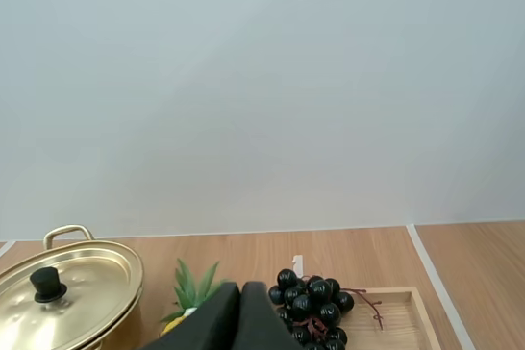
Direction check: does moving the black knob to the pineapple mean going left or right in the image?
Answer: Right.
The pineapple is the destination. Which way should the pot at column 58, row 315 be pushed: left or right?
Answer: Right.
